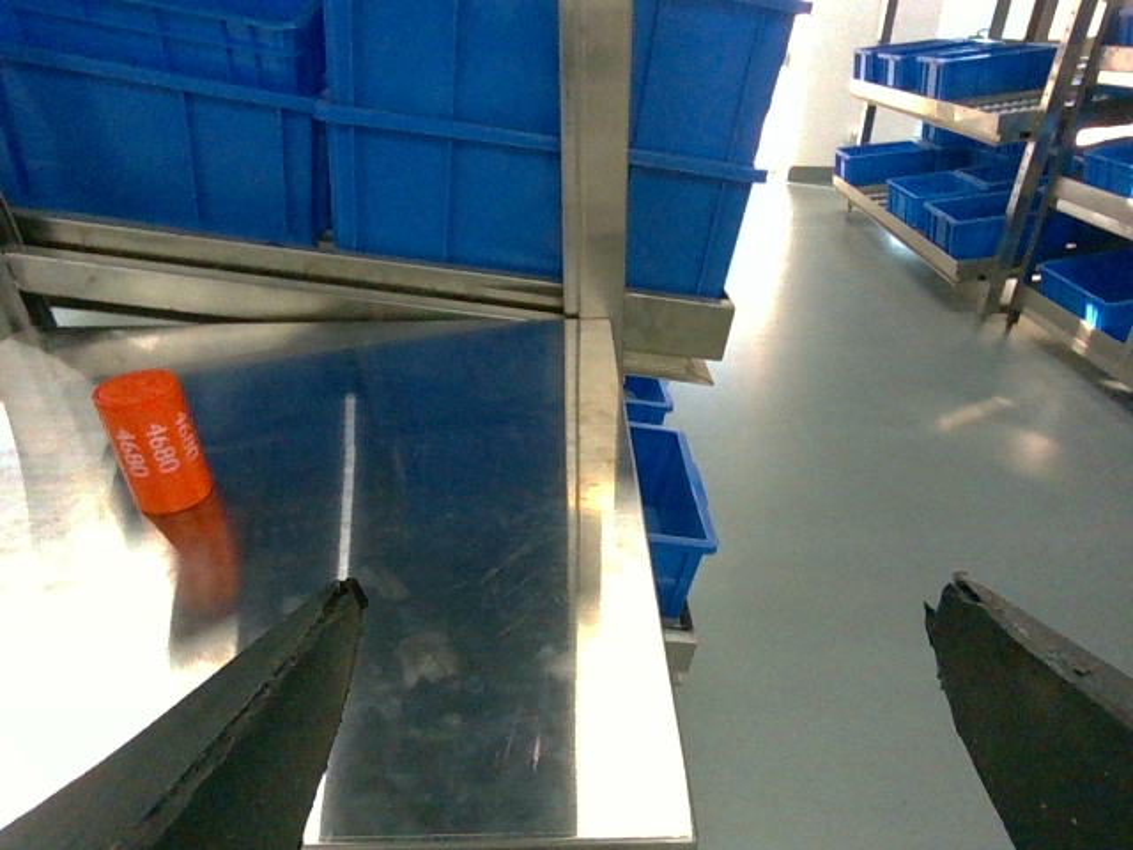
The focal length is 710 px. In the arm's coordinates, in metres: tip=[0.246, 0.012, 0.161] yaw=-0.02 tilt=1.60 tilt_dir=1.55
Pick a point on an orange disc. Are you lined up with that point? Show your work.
Orange disc: at (144, 411)
Going straight down, the gripper lands: below the image
Error right in the image: about -0.275 m
Error up in the image: about 0.304 m
Image right, in the arm's axes = (cos(yaw), sin(yaw)) = (cos(-0.02), sin(-0.02)) = (1.000, -0.020)
Image up, in the arm's axes = (-sin(yaw), cos(yaw)) = (0.020, 1.000)
Move = error right * image right + error up * image up = -0.275 * (1.000, -0.020) + 0.304 * (0.020, 1.000) = (-0.269, 0.309) m
Goal = tip + move = (0.246, 0.012) + (-0.269, 0.309) = (-0.023, 0.321) m
Distance to move = sqrt((-0.269)^2 + 0.309^2) = 0.410 m
Lined up (within 0.02 m)? 0.410 >= 0.02, so no
